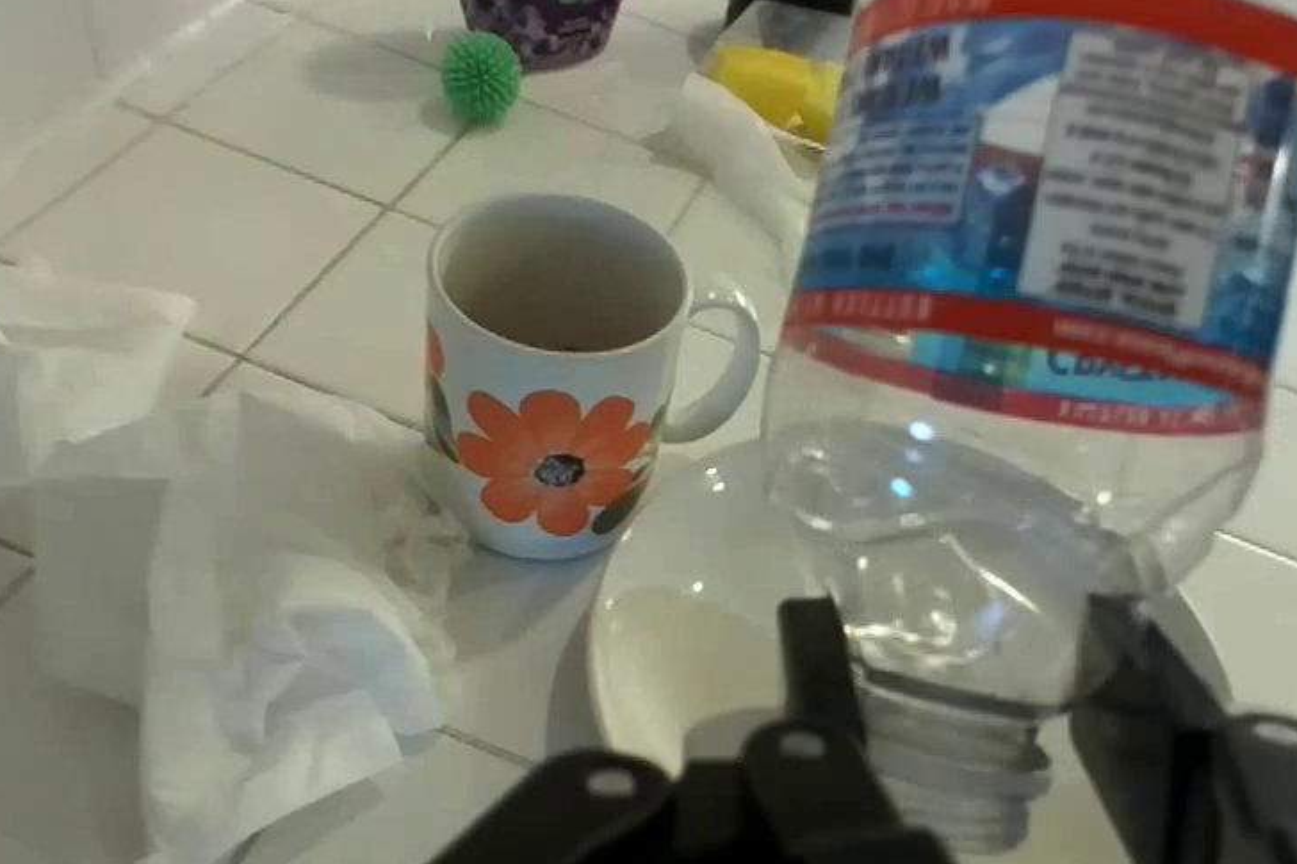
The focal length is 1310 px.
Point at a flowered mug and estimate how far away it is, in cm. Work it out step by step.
Position in the image: (563, 296)
Edges: (429, 483), (665, 240)
Span in the image = √((665 - 429)² + (483 - 240)²) = 339 px
Actual span ≈ 11.3 cm
Depth = focal length × actual span / span in the image = 1310 × 11.3 / 339 = 43.7 cm
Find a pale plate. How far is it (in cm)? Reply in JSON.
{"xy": [706, 563], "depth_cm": 45.4}
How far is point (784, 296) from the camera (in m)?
0.580
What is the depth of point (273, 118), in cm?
60.6
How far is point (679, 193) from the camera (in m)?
0.618
